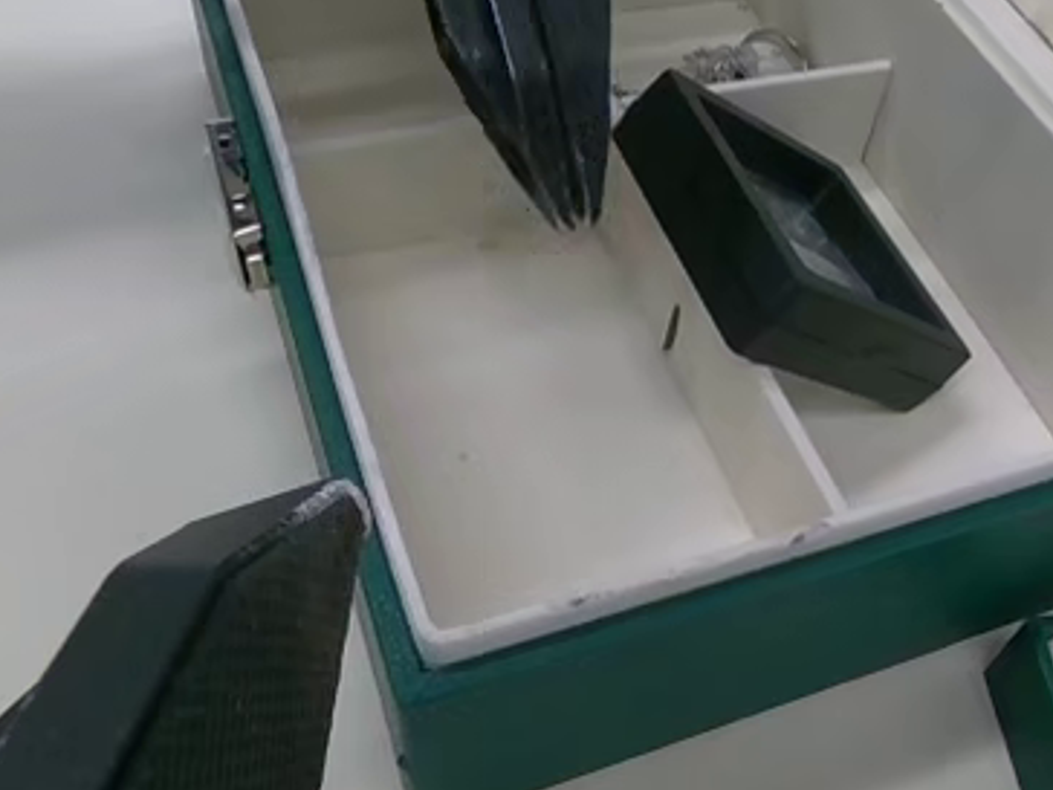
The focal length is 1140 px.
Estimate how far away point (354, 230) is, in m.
0.267
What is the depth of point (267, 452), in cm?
24.4
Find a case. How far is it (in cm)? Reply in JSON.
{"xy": [791, 264], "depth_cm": 21.8}
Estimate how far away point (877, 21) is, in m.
0.296
